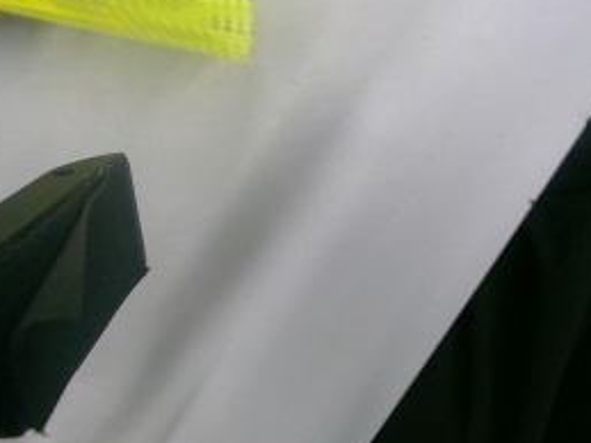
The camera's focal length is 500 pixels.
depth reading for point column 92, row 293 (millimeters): 78
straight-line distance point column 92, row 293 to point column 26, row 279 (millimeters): 13
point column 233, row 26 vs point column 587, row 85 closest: point column 233, row 26
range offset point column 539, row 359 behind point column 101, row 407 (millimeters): 60
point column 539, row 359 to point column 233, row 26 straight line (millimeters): 211
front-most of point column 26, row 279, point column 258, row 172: point column 26, row 279
